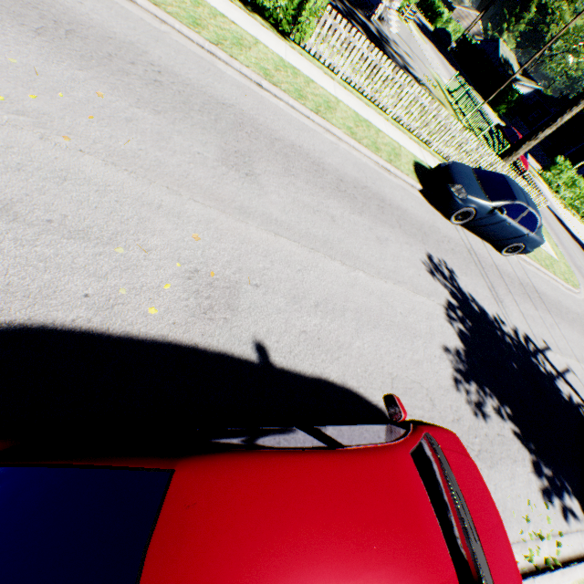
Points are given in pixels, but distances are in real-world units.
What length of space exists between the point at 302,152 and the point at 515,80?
71.2m

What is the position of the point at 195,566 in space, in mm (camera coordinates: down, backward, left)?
(1022, -1088, 359)

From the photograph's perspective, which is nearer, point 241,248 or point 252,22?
point 241,248

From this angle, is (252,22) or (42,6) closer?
(42,6)

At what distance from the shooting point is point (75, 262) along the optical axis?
2869 millimetres

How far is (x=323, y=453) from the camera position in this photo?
5.25ft

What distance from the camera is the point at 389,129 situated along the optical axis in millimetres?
10219

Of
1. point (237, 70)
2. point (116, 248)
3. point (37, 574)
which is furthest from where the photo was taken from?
point (237, 70)

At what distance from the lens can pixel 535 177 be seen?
28766mm

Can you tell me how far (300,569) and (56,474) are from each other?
3.57ft

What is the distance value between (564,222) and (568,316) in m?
19.4

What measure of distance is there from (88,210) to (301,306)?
2794 millimetres

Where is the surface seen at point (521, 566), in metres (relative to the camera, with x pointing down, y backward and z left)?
(3.90, -4.15, -3.26)

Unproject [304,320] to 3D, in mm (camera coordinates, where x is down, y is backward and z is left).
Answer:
(404, -4102, -173)

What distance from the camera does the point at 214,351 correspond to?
3.20 meters

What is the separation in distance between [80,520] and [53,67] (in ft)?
17.1

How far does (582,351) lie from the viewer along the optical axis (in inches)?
411

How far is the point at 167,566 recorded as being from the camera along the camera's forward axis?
106 cm

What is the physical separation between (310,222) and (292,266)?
1.23 m

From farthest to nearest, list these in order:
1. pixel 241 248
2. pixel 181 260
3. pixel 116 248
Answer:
pixel 241 248 > pixel 181 260 > pixel 116 248

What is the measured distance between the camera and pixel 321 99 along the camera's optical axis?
8086 millimetres

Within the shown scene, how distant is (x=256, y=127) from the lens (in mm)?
5832

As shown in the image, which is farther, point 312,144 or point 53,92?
point 312,144
